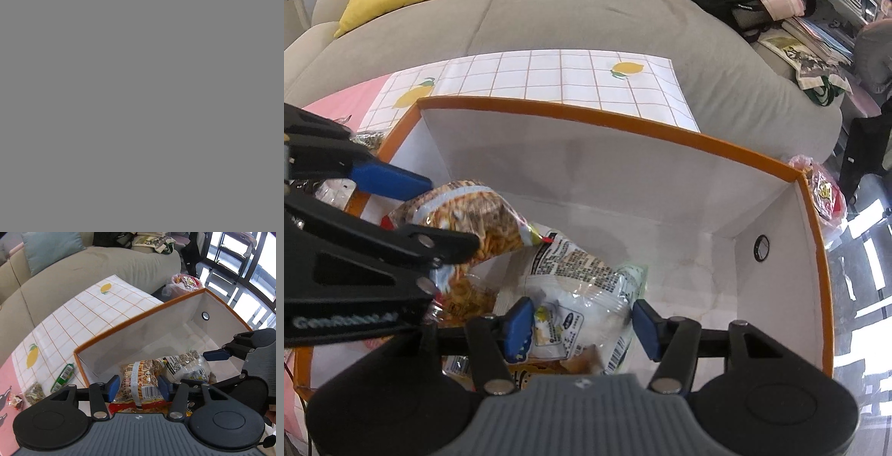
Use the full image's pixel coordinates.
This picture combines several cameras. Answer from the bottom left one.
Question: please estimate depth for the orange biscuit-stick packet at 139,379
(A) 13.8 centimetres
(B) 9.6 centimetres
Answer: (A)

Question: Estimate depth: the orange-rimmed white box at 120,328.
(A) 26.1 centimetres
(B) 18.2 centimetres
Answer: (B)

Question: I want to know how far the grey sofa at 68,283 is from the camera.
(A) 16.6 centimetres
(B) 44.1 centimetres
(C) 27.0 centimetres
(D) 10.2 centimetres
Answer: (B)

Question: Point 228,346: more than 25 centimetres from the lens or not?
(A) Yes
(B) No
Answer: (B)

